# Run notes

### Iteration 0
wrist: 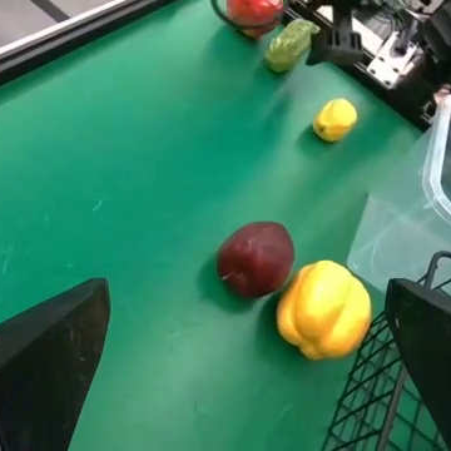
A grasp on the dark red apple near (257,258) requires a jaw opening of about 69 millimetres.

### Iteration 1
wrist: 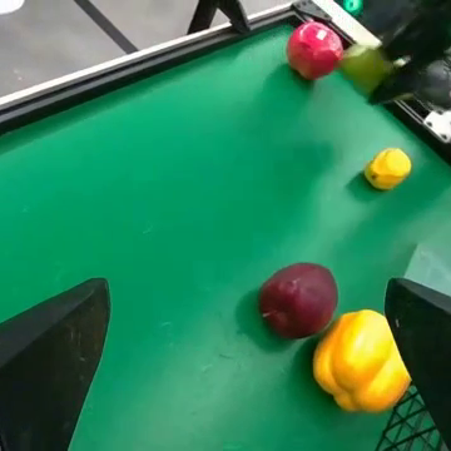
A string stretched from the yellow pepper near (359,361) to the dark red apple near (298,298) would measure 69 millimetres.
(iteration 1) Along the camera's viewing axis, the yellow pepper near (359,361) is 327 millimetres out.
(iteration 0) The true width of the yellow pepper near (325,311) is 76 millimetres.
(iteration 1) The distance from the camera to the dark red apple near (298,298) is 346 millimetres.
